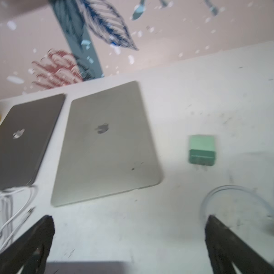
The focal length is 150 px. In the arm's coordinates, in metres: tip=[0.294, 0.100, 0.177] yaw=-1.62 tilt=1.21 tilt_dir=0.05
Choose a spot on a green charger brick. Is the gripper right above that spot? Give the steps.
Green charger brick: pixel (201, 149)
Going straight down, the gripper lands at: (154, 257)
Error right in the picture ~ 0.099 m
Error up in the picture ~ 0.137 m
Picture right, in the arm's axes = (cos(yaw), sin(yaw)) = (cos(-1.62), sin(-1.62)) = (-0.049, -0.999)
Picture up, in the arm's axes = (-sin(yaw), cos(yaw)) = (0.999, -0.049)
Move = error right * picture right + error up * picture up = 0.099 * (-0.049, -0.999) + 0.137 * (0.999, -0.049) = (0.132, -0.106) m
Goal = tip + move = (0.294, 0.100) + (0.132, -0.106) = (0.426, -0.006) m
Distance to move = sqrt(0.132**2 + (-0.106)**2) = 0.169 m
Lined up (within 0.02 m)? 0.169 >= 0.02, so no
